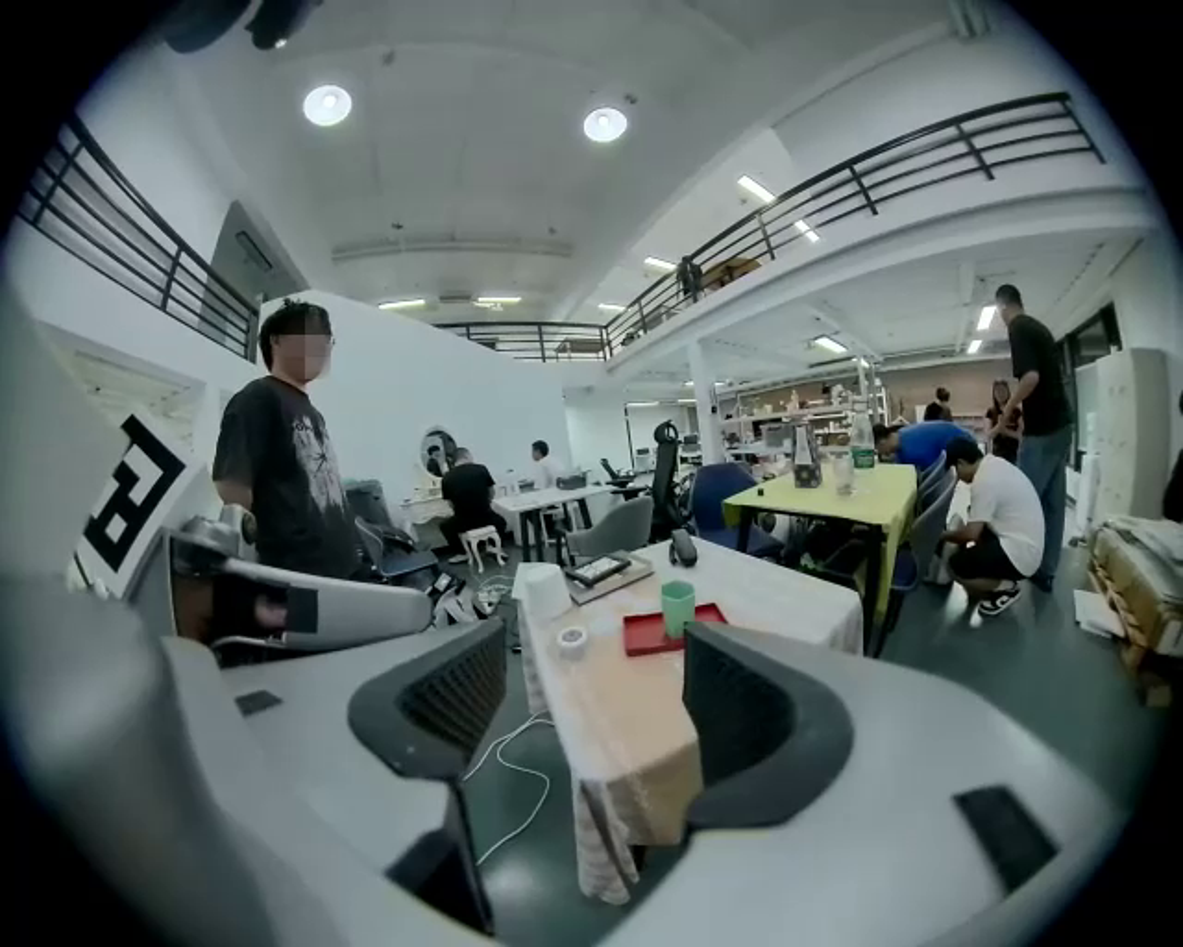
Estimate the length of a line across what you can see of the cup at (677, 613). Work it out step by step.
True size ≈ 10.4 cm
Edges: (677, 579), (677, 637)
Size in the image = 637 - 579 = 58 px
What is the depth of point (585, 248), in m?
4.128
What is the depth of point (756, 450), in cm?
323.7
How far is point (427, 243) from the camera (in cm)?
347.8
